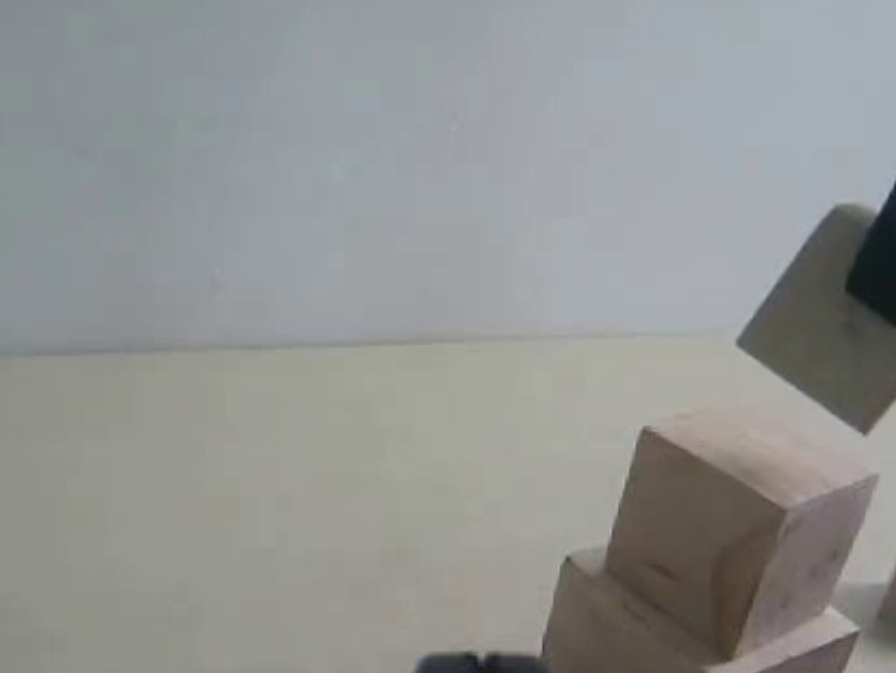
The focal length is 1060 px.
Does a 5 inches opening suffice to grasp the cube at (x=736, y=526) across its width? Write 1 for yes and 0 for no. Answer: 1
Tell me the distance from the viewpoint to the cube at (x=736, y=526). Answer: About 35.1 centimeters
